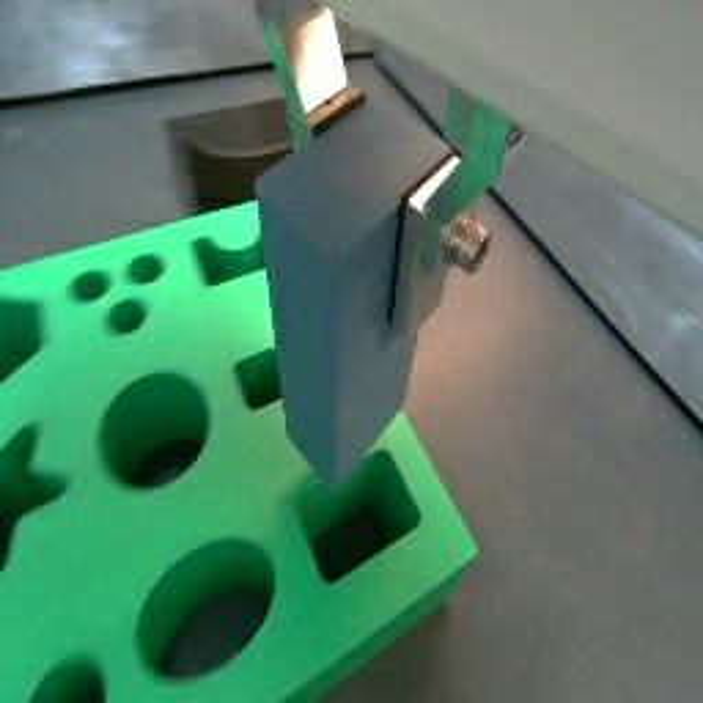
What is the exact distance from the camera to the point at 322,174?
12.0 centimetres

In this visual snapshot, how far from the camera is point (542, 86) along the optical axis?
63mm

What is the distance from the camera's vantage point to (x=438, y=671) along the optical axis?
0.215 metres

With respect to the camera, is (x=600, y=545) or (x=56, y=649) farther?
(x=600, y=545)

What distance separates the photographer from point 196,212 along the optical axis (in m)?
0.329

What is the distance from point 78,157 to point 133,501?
0.319 meters

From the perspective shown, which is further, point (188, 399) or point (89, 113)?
point (89, 113)

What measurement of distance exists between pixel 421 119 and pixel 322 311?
446 millimetres

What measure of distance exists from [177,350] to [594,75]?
219 millimetres

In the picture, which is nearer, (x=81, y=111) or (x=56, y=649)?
(x=56, y=649)

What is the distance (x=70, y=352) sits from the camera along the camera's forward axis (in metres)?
0.228

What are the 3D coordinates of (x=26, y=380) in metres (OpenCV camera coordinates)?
(-0.161, 0.010, 0.216)

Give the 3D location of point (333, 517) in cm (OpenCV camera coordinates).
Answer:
(-0.5, 6.7, 23.5)

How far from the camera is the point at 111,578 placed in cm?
17.4

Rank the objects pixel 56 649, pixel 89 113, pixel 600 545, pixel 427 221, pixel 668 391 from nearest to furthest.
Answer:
pixel 427 221 < pixel 56 649 < pixel 600 545 < pixel 668 391 < pixel 89 113

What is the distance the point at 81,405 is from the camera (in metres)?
0.212

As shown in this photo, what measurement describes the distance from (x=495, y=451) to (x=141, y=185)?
0.343m

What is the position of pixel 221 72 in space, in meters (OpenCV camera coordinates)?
(-0.146, -0.253, 0.510)

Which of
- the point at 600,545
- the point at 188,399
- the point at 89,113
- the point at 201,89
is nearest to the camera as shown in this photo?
the point at 188,399

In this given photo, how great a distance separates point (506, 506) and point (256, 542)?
0.160 metres

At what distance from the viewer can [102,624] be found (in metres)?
0.165

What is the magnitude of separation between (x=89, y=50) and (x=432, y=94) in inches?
15.05

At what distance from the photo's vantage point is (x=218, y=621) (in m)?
0.214
